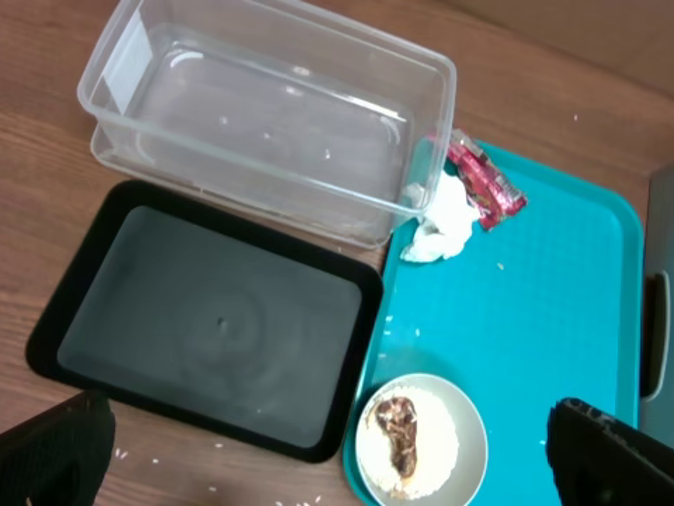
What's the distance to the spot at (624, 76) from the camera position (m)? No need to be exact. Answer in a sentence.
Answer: The spot at (624, 76) lies at roughly 0.66 m from the camera.
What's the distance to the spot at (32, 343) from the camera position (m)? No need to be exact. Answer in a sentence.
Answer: The spot at (32, 343) lies at roughly 0.39 m from the camera.
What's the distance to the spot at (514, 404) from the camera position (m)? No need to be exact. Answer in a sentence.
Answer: The spot at (514, 404) lies at roughly 0.47 m from the camera.
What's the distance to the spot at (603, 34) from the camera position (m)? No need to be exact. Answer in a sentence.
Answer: The spot at (603, 34) lies at roughly 0.61 m from the camera.
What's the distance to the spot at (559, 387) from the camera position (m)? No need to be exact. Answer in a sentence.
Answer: The spot at (559, 387) lies at roughly 0.49 m from the camera.
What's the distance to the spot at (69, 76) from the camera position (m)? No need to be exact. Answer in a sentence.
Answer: The spot at (69, 76) lies at roughly 0.47 m from the camera.
